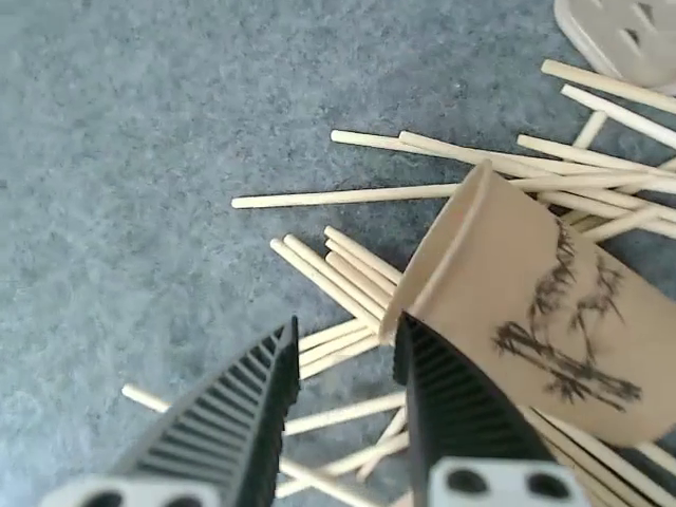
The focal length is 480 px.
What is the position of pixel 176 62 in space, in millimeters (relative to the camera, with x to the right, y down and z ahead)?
(-94, -113, 281)

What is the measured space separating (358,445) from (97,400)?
0.15 m

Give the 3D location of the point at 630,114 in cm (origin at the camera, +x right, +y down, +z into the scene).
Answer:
(12.2, -5.8, 19.8)

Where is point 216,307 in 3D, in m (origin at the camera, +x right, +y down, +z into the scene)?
(-0.064, 0.028, 0.253)

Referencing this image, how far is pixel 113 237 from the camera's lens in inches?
10.93

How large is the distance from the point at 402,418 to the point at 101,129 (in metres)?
0.24

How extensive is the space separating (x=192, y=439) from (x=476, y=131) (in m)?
0.19

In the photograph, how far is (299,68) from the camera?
0.847 ft

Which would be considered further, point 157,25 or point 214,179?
point 157,25

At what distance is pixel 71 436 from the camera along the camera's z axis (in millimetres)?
268

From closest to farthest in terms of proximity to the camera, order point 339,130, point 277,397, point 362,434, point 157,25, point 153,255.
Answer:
point 277,397 → point 362,434 → point 339,130 → point 153,255 → point 157,25

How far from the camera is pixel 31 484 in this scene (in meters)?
0.27

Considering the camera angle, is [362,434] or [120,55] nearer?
[362,434]

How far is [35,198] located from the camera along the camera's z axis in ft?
0.98

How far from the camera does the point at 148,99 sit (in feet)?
0.93

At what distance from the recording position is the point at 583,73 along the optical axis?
0.21m

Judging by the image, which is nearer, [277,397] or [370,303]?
[277,397]

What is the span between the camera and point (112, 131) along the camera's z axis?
28.8 cm

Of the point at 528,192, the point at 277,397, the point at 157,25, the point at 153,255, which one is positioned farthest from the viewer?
the point at 157,25

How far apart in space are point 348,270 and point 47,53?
257 mm

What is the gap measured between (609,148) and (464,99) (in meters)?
0.07

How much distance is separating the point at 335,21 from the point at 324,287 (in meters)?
0.14

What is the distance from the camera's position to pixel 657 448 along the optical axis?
0.18 meters
